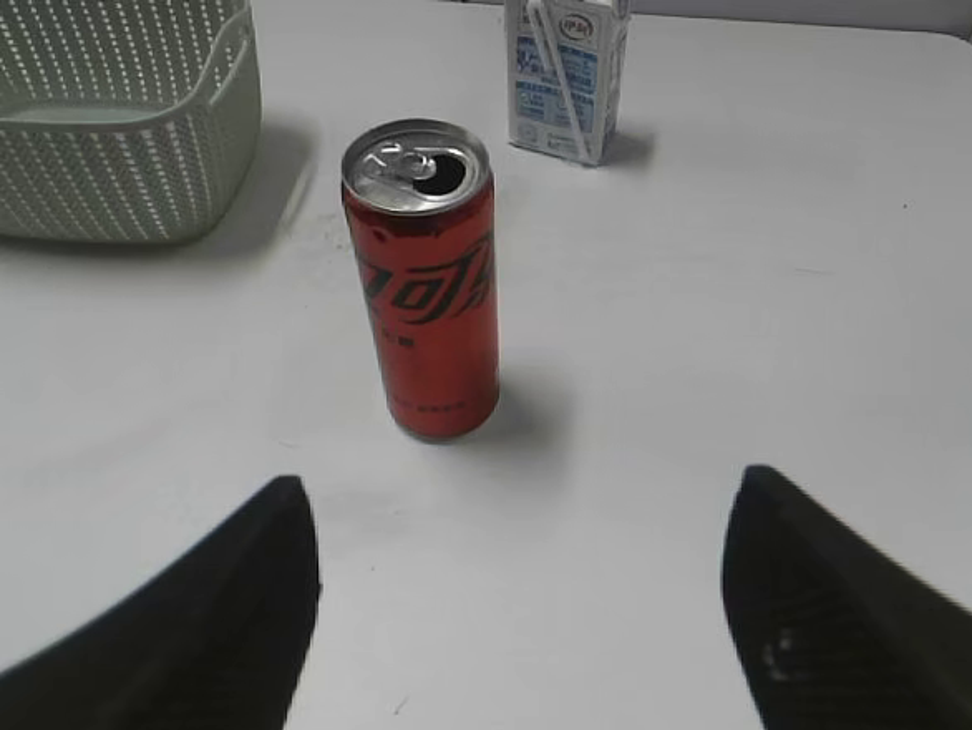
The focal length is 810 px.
Input: The gripper should point straight at the can at pixel x=418, y=178. How far must it move in each in-plane direction (inches)? Answer in a sentence.
Output: Adjust 1.3 in to the left and 0.7 in up.
Input: How far forward must the end effector still travel before its fingertips draw level with the can at pixel x=418, y=178 (inches)? Tell me briefly.
Output: The can at pixel x=418, y=178: 7.2 in.
